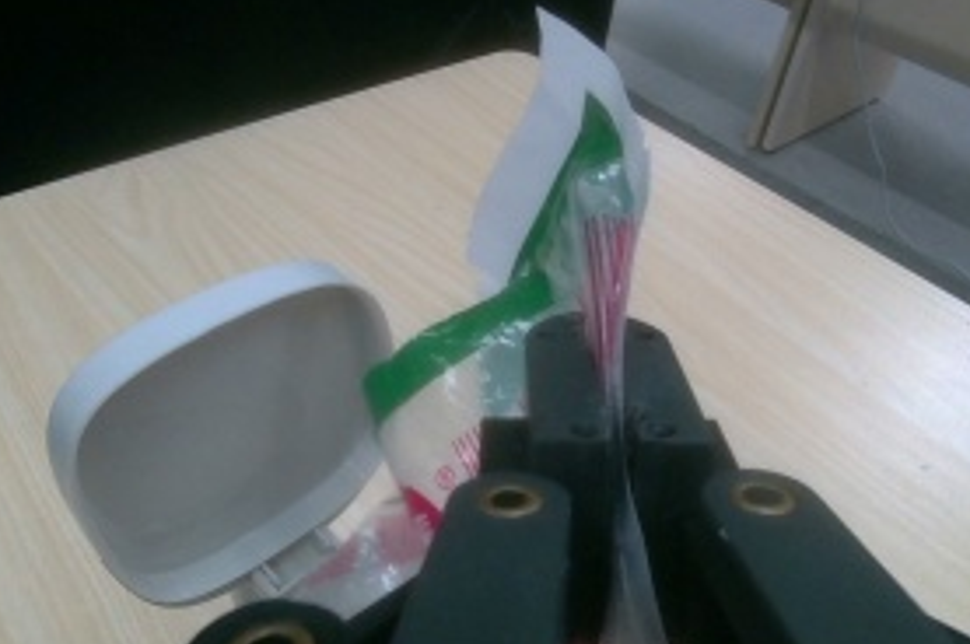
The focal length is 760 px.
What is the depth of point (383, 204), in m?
0.473
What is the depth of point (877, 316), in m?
0.441
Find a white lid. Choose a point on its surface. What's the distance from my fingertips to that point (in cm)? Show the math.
Where the fingertips would meet: at (577, 366), depth ≈ 11.2 cm
White lid: at (211, 425), depth ≈ 15.7 cm
Ahead = object depth − fingertip depth = 15.7 − 11.2 = 4.5 cm
Right of the fingertips ≈ -7.2 cm
Down from the fingertips ≈ 1.5 cm
Distance = √(ahead² + right² + down²) = √(4.5² + (-7.2)² + 1.5²) = 8.6 cm
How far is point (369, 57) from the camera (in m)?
1.075
